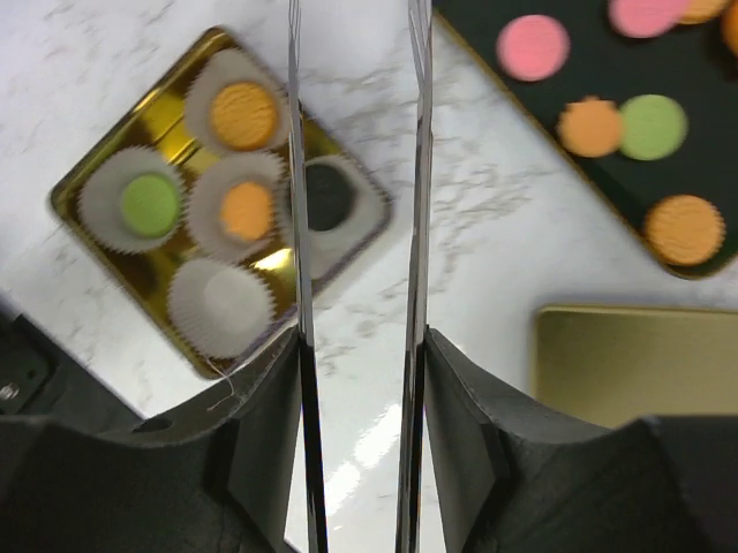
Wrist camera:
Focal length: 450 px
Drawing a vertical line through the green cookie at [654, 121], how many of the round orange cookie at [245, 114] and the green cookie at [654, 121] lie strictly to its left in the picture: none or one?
one
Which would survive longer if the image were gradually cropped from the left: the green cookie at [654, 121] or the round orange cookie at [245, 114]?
the green cookie
